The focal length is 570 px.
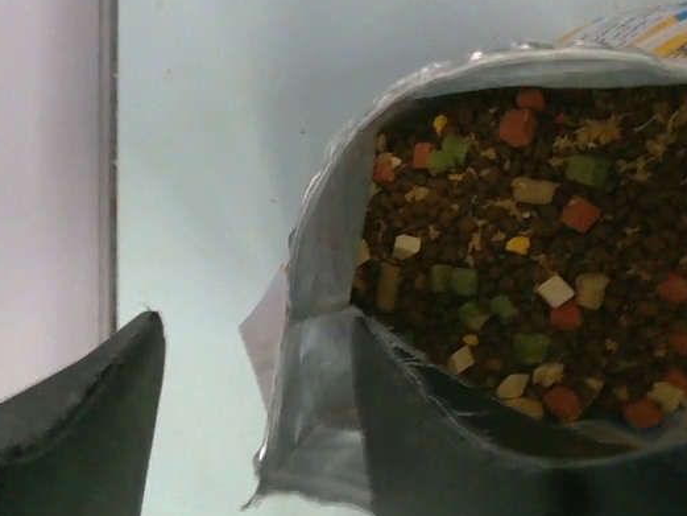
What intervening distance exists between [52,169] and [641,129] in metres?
0.423

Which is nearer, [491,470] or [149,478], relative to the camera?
[491,470]

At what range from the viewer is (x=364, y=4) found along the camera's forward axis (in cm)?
43.8

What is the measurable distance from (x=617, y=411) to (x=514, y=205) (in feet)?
0.345

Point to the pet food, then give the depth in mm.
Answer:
(595, 246), 274 mm

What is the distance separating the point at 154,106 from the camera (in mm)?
471

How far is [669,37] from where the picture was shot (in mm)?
198

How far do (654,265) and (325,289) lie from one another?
16.3cm

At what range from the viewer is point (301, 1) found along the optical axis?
0.446 m

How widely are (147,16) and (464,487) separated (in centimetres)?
48.6

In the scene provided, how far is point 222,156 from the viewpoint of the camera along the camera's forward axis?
18.21 inches

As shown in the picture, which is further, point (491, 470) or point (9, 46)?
point (9, 46)

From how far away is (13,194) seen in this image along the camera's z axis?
415mm

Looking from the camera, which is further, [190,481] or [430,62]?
[190,481]

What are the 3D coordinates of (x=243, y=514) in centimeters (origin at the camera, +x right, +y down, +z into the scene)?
(-8.5, 21.7, 47.1)

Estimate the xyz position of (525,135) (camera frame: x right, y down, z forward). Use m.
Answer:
(0.082, -0.056, 0.274)

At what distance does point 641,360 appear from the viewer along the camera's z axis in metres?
0.276

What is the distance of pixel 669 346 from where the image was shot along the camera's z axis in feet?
0.895
